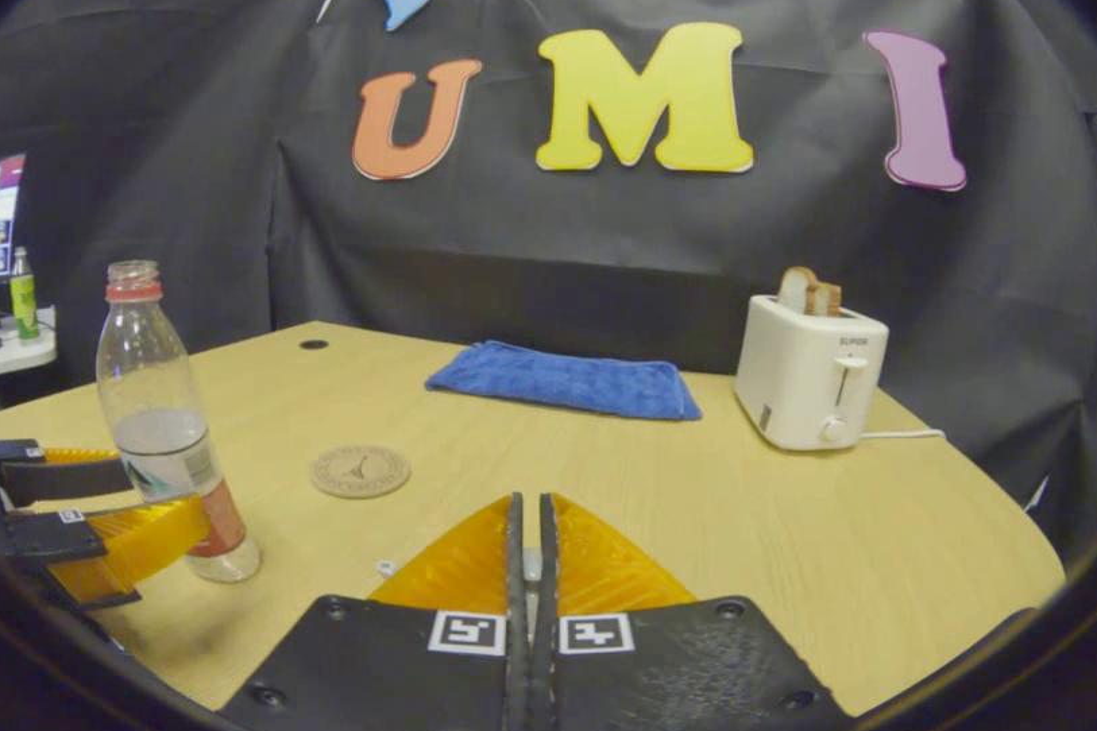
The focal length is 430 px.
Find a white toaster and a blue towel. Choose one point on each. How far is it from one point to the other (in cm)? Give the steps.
White toaster: pixel (810, 371), depth ≈ 36.3 cm
Blue towel: pixel (561, 379), depth ≈ 56.8 cm
Gap in the image plane ≈ 24.3 cm
Depth gap = 56.8 − 36.3 = 20.5 cm
Straight-line distance = √(gap in the image plane² + depth gap²) = √(24.3² + 20.5²) = 31.8 cm
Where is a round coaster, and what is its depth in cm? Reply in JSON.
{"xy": [360, 471], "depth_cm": 33.6}
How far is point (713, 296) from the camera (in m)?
0.61
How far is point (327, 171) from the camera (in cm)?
87.7
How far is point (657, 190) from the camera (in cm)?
62.0
